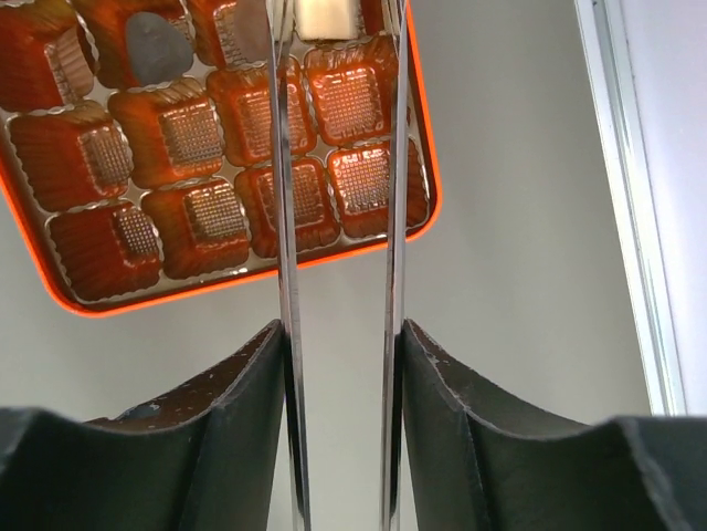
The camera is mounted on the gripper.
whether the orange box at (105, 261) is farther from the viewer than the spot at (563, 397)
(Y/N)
N
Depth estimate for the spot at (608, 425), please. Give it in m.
The camera is separated from the spot at (608, 425) by 0.04 metres.
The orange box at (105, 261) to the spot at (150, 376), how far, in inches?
The Euclidean distance from the orange box at (105, 261) to the spot at (150, 376) measures 3 inches.
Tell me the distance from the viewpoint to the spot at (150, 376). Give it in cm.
The spot at (150, 376) has a depth from the camera of 27 centimetres.
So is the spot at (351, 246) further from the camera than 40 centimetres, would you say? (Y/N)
N
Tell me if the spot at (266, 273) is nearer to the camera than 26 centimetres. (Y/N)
Y
